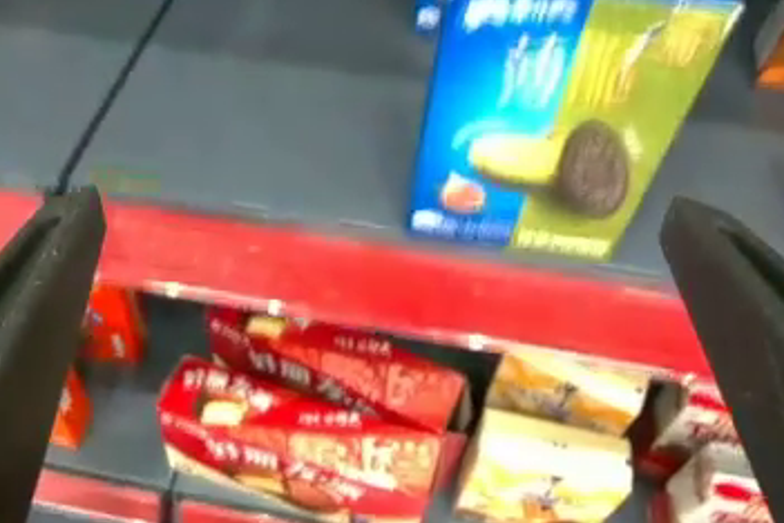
Input: how long the red biscuit box at [342, 463] in real life
No need to be exact.
Output: 0.23 m.
Input: How far is the red biscuit box at [342, 463] from where the picture was taken? No need to be exact.
Output: 0.58 m.
